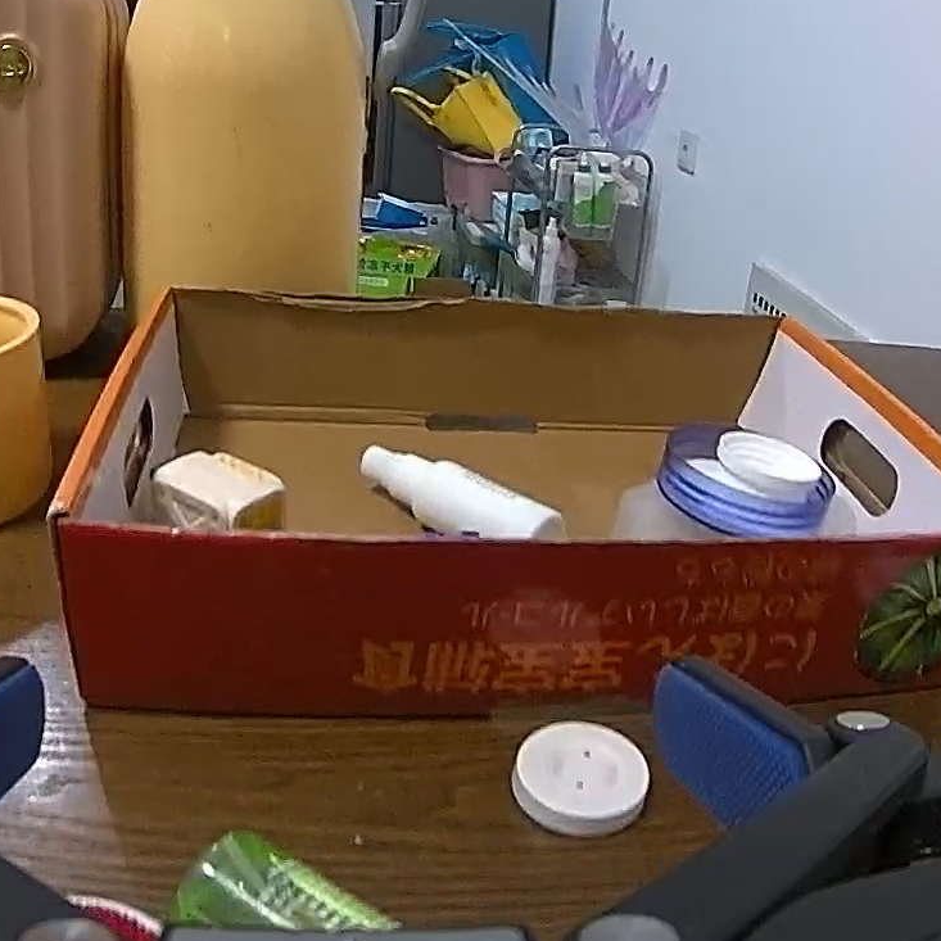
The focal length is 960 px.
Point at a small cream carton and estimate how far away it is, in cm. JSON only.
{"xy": [216, 492], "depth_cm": 33.9}
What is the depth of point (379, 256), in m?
2.789
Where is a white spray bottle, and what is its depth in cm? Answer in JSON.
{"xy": [460, 492], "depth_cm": 37.8}
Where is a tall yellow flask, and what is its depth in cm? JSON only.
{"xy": [248, 87], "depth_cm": 47.6}
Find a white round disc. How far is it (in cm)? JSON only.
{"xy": [582, 781], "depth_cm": 26.1}
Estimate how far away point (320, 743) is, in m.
0.285
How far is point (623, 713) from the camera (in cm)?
29.8
